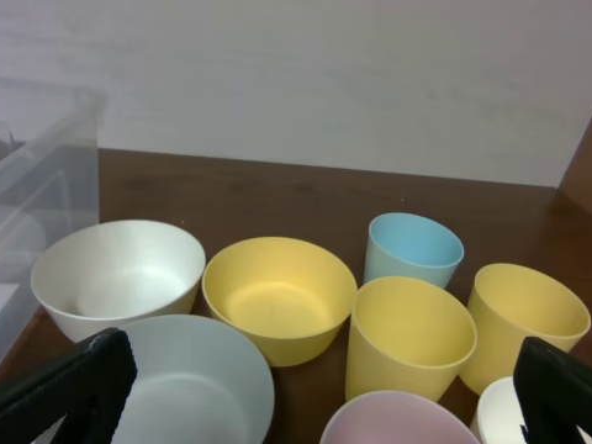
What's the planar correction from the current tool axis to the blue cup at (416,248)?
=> 8.5 centimeters right; 9.8 centimeters down
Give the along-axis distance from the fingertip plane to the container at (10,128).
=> ~28.3 centimeters
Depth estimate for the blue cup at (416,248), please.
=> ~35.3 centimeters
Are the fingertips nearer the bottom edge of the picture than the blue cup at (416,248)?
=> yes
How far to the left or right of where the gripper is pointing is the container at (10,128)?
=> 27.8 centimeters left
